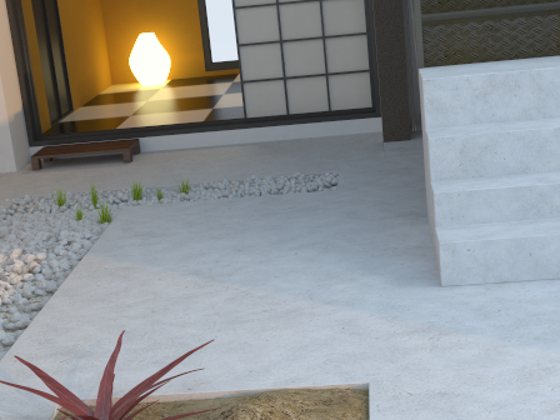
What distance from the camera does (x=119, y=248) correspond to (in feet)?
17.5

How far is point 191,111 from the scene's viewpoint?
8658 mm

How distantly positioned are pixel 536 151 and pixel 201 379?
1.79 meters

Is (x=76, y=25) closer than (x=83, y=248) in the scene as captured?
No

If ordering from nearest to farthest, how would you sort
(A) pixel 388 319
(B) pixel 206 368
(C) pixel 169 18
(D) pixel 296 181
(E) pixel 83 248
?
(B) pixel 206 368 < (A) pixel 388 319 < (E) pixel 83 248 < (D) pixel 296 181 < (C) pixel 169 18

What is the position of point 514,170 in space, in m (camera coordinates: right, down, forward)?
(0.97, -0.16, 4.60)

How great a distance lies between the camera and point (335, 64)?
7.81 m

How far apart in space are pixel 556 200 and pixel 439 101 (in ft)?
2.24

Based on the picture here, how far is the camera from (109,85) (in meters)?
10.6

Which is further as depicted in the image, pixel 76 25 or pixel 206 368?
pixel 76 25

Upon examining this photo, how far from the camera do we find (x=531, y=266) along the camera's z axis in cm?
429

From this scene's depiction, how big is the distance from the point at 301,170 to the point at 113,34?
4.35m

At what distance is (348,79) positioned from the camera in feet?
25.7

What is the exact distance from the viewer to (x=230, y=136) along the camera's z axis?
7.89 metres

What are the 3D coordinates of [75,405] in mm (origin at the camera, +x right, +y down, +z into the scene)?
(-632, 605, 3385)

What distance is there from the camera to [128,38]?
10.6m

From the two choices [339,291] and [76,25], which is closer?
[339,291]

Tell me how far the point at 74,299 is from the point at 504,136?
1.92m

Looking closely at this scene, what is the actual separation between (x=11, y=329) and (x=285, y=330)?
1.33 m

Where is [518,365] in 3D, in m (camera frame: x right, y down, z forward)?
(0.76, 0.50, 3.54)

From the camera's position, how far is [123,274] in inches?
193

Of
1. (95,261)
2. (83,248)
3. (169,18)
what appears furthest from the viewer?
(169,18)

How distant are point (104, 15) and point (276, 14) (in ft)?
10.8
